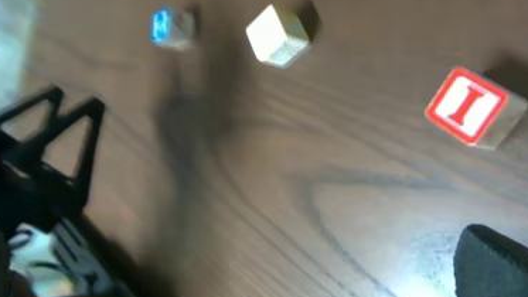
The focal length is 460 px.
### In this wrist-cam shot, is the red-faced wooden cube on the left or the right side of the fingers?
Right.

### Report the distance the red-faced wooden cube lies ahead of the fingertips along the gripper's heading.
12.5 cm.

